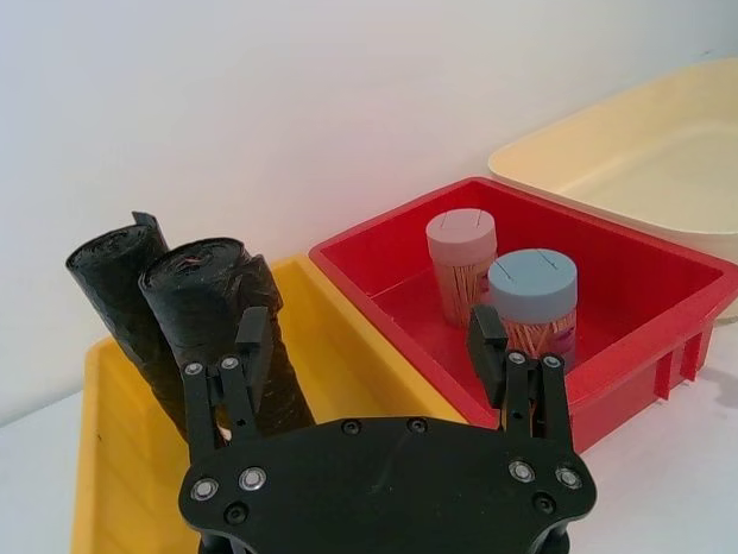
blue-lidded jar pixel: (533, 282)
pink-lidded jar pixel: (461, 234)
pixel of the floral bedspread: Not in the image.
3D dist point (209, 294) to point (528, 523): 14.1 centimeters.
